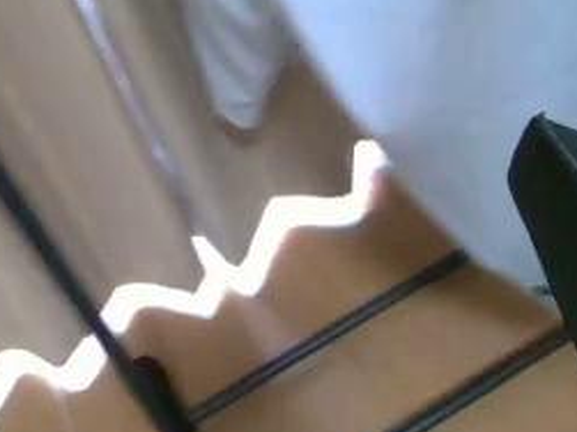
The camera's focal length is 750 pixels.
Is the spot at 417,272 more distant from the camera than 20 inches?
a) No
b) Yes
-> b
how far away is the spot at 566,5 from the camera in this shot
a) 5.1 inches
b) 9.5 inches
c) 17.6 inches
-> c
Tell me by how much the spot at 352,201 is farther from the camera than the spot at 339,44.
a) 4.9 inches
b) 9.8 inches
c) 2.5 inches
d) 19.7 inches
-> d
